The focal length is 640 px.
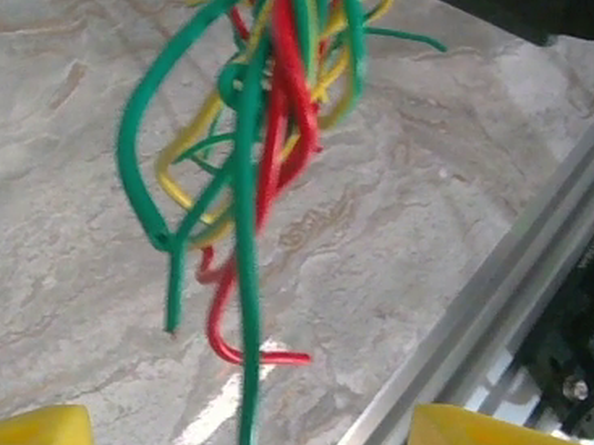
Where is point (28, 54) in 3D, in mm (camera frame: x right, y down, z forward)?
(-106, -66, 240)

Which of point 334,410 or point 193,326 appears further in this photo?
point 334,410

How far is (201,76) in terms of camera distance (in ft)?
0.930

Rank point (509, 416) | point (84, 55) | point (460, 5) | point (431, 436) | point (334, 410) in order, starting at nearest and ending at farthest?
point (431, 436) → point (460, 5) → point (84, 55) → point (334, 410) → point (509, 416)

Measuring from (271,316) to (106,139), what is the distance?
4.11 inches

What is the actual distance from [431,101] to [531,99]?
9.1cm

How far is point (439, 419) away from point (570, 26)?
4.52 inches

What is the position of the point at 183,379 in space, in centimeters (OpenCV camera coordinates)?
(-4.6, 6.3, 25.5)

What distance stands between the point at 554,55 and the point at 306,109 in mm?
395

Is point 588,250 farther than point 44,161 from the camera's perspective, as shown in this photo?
Yes

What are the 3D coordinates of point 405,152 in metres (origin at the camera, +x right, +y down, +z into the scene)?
(0.057, -0.037, 0.345)

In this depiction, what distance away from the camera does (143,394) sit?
245mm

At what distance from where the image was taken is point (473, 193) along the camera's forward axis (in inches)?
14.57

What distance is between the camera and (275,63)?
9.5 cm

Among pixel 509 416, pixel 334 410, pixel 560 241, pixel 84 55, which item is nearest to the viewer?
pixel 84 55

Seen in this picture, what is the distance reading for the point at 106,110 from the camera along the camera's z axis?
0.254 meters

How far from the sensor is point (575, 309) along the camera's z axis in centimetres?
39.3

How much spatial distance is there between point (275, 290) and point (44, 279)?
102 millimetres

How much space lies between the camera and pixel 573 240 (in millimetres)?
416

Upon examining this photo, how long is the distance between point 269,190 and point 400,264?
0.773ft

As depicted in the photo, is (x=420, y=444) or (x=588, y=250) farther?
(x=588, y=250)

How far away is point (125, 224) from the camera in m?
0.252

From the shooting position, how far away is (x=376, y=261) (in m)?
0.322
